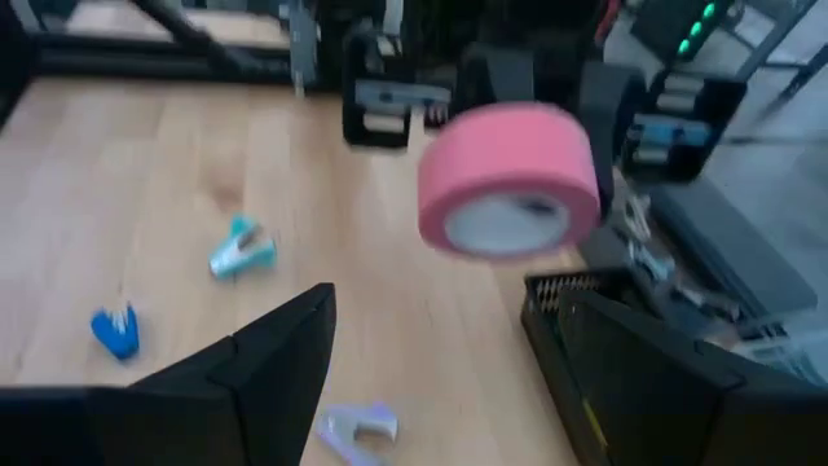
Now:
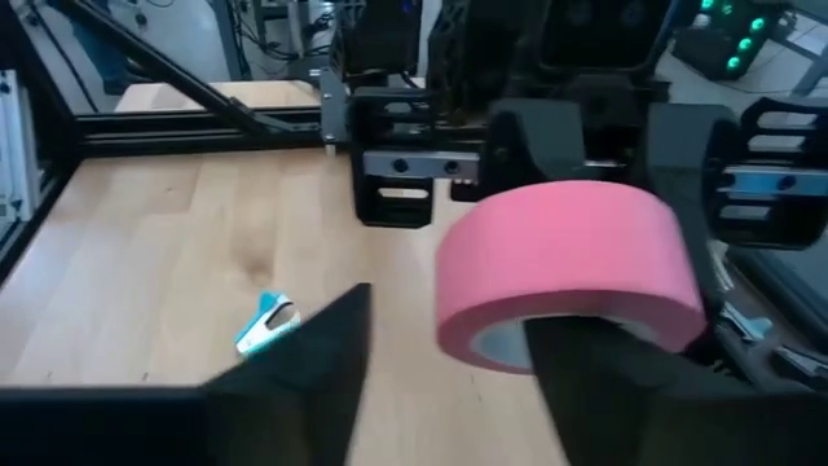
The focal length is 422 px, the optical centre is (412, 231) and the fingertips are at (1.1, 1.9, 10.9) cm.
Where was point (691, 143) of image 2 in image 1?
[611, 91]
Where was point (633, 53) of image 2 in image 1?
[577, 19]
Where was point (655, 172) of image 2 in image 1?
[583, 111]
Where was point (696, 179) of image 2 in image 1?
[612, 118]
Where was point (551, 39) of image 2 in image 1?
[515, 2]
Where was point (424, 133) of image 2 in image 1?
[406, 71]
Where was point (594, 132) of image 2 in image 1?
[543, 79]
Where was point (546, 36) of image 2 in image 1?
[511, 1]
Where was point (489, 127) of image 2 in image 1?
[462, 67]
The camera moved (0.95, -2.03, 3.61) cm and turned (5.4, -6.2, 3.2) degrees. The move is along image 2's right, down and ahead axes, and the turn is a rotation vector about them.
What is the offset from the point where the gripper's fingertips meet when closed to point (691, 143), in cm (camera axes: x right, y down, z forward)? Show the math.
Same point in image 1: (611, 91)
Lens distortion: small
With the camera's turn undone = (611, 91) rotated by (-5.4, 6.2, -3.2) degrees = (656, 115)
Shift in x = 656 − 691 = -35 px
Pixels from centre = 656 − 412 = 244 px
Depth = (focal length × move right − pixels from centre × move ahead) ÷ shift = (422 × 0.95 − 244 × 3.61) ÷ (-35) = (400.9 − 880.84) ÷ (-35) = -479.94 ÷ (-35) = 13.7 cm
Right of the camera = (x − centre x) × depth ÷ focal length = (691 − 412) × 13.7 ÷ 422 = 9.1 cm
Down from the camera = (y − centre y) × depth ÷ focal length = (143 − 231) × 13.7 ÷ 422 = -2.9 cm
Offset = (right, down, depth) − fingertips = (9.1, -2.9, 13.7) − (1.1, 1.9, 10.9) = (8.0, -4.8, 2.8) cm
Is that point where the fingertips would close? no
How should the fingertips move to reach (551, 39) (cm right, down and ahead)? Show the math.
Same point in image 1: (515, 2)
Lens distortion: small
With the camera's turn undone = (515, 2) rotated by (-5.4, 6.2, -3.2) degrees = (547, 39)
Shift in x = 547 − 551 = -4 px, too small to triangulate
Estimated depth ≈ 16.3 cm
Right of the camera = (x − centre x) × depth ÷ focal length = (551 − 412) × 16.3 ÷ 422 = 5.4 cm
Down from the camera = (y − centre y) × depth ÷ focal length = (39 − 231) × 16.3 ÷ 422 = -7.4 cm
Offset = (right, down, depth) − fingertips = (5.4, -7.4, 16.3) − (1.1, 1.9, 10.9) = (4.3, -9.3, 5.4) cm
Is that point where the fingertips would close? no
